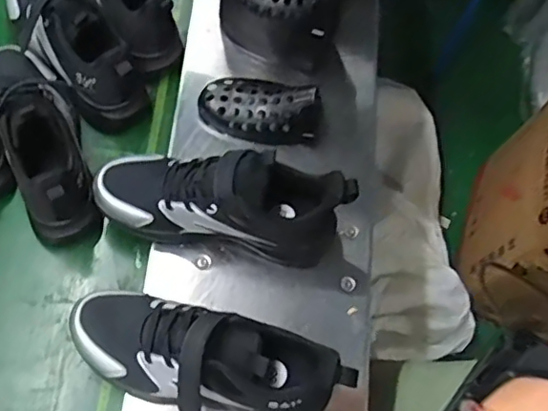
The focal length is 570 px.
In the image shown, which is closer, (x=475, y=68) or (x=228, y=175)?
(x=228, y=175)

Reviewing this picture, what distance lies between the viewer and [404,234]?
1207 mm

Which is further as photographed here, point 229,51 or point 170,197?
point 229,51

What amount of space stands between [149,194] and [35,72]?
21.7 cm

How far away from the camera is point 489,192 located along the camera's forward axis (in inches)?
54.15

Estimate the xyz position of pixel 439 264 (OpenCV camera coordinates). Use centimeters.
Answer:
(32.5, 12.5, 121.0)

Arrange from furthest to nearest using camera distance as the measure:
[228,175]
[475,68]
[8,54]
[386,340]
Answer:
[475,68], [386,340], [8,54], [228,175]

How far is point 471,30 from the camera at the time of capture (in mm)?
1540

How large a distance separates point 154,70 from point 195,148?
11.4cm

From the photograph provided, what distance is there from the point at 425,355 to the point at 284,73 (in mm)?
708

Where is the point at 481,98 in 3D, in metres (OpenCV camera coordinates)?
(0.540, -0.277, 1.677)

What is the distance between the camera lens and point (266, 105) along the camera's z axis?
651 mm

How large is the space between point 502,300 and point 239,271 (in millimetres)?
871

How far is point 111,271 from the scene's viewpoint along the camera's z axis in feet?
1.970

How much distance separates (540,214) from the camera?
1144mm

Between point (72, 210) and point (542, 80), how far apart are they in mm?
1402

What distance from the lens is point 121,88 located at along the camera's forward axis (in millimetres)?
614

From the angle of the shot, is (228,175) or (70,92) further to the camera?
(70,92)

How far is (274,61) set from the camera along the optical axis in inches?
28.44

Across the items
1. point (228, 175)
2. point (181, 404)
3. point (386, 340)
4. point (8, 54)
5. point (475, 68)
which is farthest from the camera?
point (475, 68)

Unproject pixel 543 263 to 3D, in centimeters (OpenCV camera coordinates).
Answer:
(48.6, 11.4, 113.9)

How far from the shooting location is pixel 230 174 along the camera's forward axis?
52.3 centimetres

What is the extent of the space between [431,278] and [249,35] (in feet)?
2.348
